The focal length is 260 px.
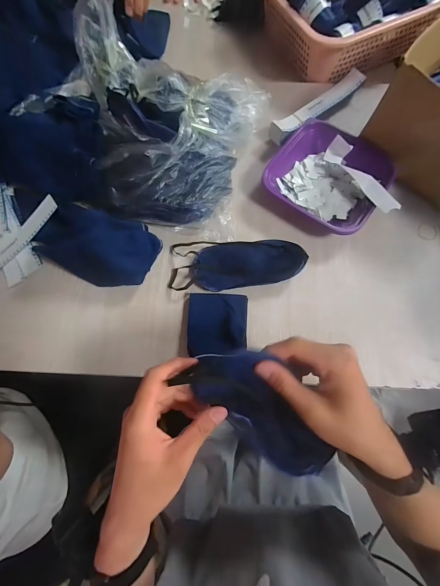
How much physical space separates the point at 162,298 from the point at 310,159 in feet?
1.206

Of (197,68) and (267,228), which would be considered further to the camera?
(197,68)

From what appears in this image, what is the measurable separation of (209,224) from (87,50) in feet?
1.190

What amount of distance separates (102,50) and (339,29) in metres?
0.434

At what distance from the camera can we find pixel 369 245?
0.433 metres

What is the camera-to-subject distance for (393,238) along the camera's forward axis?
43.7 centimetres

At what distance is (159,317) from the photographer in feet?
1.322

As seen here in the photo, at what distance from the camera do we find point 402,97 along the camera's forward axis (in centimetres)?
37.6

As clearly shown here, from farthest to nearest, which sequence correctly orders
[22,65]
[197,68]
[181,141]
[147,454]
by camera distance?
1. [197,68]
2. [22,65]
3. [181,141]
4. [147,454]

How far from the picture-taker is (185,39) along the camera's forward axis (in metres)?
0.635

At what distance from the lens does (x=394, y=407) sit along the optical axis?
53.0 cm

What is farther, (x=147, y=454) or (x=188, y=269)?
(x=188, y=269)

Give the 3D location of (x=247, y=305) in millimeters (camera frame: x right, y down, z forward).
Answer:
(43, 19, 402)

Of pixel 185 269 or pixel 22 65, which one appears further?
pixel 22 65

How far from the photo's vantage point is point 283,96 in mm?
557

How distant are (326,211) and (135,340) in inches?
14.91

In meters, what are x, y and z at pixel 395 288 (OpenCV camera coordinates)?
(0.285, -0.007, 0.416)

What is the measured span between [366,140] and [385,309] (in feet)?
0.981

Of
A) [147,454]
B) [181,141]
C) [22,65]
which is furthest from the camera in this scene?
[22,65]

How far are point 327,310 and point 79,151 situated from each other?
1.475ft

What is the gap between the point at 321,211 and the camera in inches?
17.26

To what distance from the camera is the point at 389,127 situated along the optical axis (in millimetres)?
419

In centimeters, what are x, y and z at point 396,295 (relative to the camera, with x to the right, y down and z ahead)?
(28.4, 0.4, 41.2)
